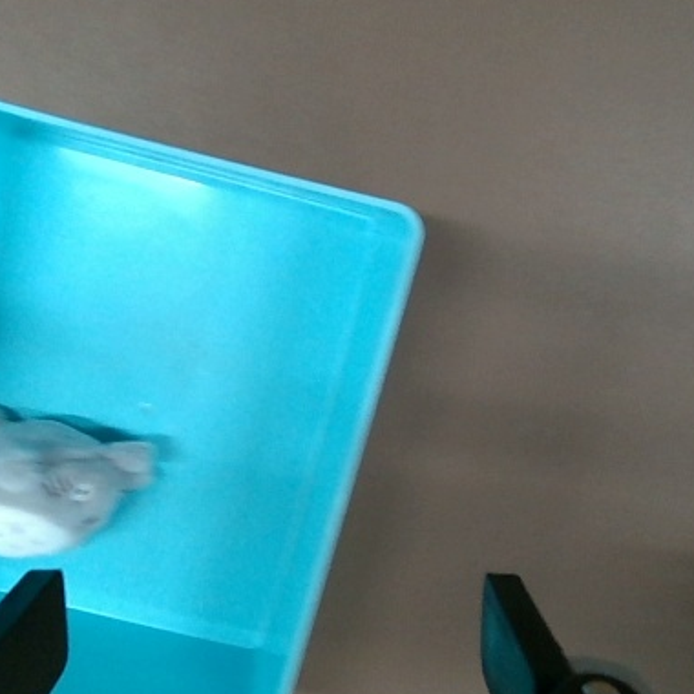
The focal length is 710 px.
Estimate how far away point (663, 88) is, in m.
0.41
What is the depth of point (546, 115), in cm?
41.0
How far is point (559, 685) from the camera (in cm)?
11.2
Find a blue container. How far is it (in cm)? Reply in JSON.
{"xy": [192, 300], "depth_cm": 43.1}
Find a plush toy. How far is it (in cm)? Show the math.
Pixel: (39, 483)
Edge pixels: (35, 556), (61, 418)
Size in pixels = sqrt((61 - 35)**2 + (556 - 418)**2) = 140 px
Physical size ~ 8.1 cm
Depth = focal length * physical size / size in pixels = 710 * 8.1 / 140 = 41.1 cm
